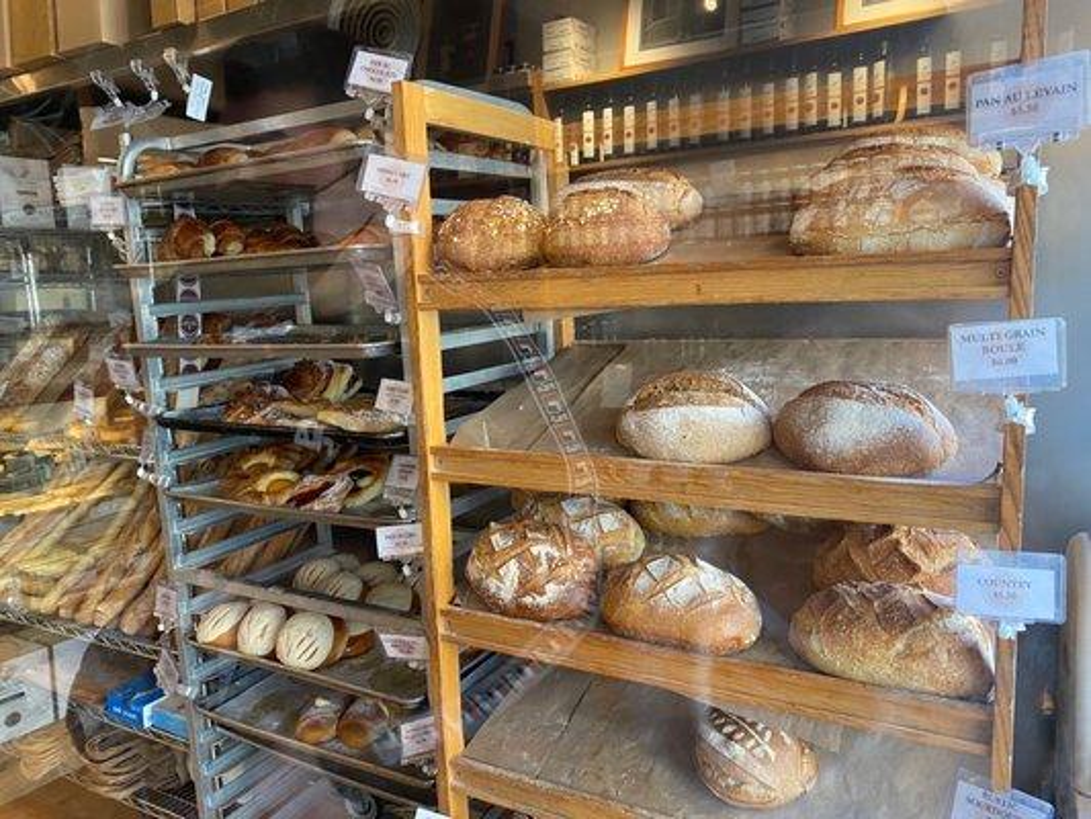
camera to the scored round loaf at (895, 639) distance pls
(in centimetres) 128.0
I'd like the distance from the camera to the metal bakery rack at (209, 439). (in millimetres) 2159
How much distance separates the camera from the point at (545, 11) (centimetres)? 194.0
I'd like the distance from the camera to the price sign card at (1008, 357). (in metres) 1.146
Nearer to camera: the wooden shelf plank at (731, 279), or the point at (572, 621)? wooden shelf plank at (731, 279)
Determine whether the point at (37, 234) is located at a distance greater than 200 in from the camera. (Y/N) N
